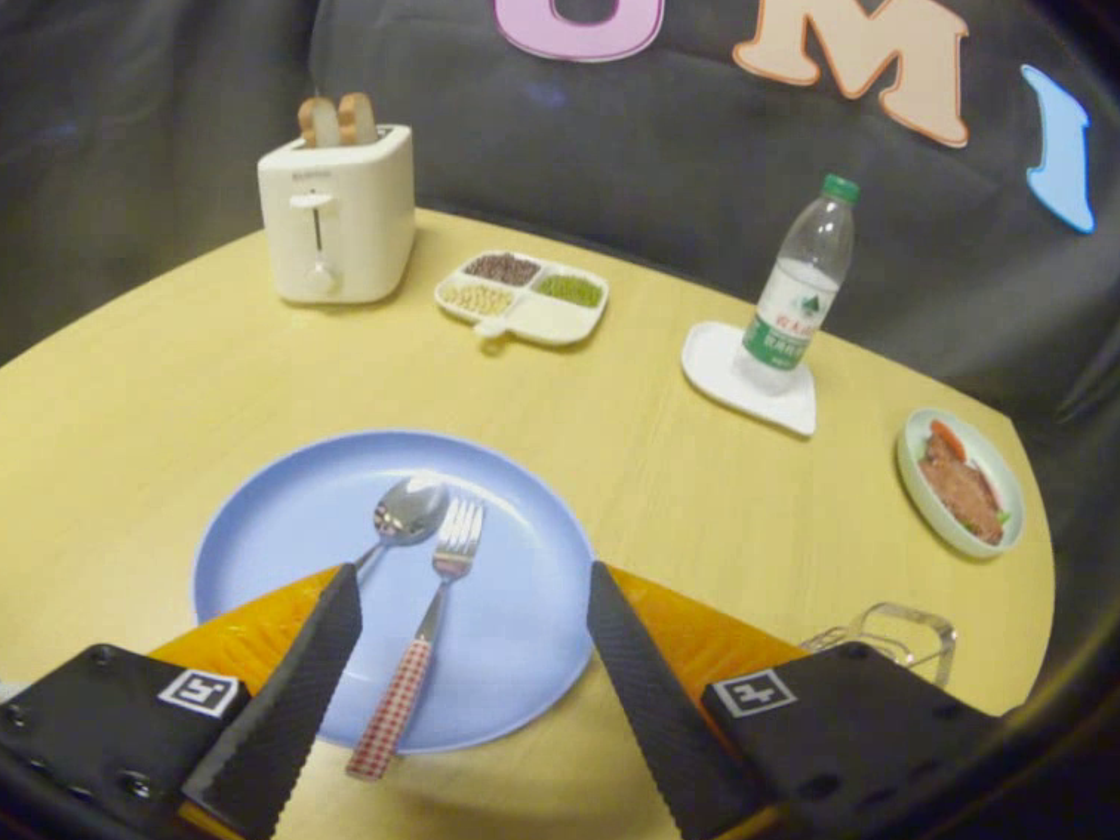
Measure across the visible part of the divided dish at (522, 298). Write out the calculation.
Physical size: about 16.4 cm
Edge pixels: (439, 284), (601, 316)
Size in pixels = sqrt((601 - 439)^2 + (316 - 284)^2) = 165 px
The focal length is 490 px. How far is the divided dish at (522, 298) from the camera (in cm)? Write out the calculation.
Depth = focal length * physical size / size in pixels = 490 * 16.4 / 165 = 48.7 cm
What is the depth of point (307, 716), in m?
0.076
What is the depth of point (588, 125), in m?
0.551
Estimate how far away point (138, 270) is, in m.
0.656
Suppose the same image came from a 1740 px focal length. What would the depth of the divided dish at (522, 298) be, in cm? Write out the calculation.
Depth = focal length * physical size / size in pixels = 1740 * 16.4 / 165 = 172.9 cm
